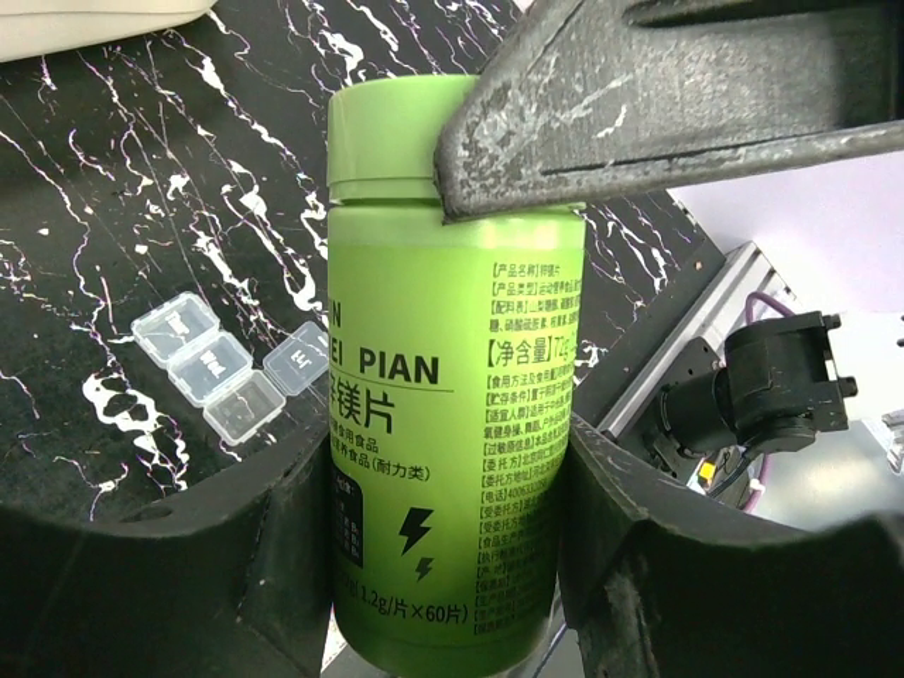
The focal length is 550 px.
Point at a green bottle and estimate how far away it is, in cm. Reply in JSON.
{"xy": [454, 318], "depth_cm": 8.8}
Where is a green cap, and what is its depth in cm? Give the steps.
Position in the image: (387, 120)
Opposite edges: (400, 78), (404, 198)
Apparent size = √((404 − 400)² + (198 − 78)²) = 120 px
Actual size ≈ 1.8 cm
Distance = focal length × actual size / apparent size = 550 × 1.8 / 120 = 8.2 cm
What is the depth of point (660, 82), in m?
0.076
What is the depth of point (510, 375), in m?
0.092
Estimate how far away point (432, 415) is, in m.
0.092
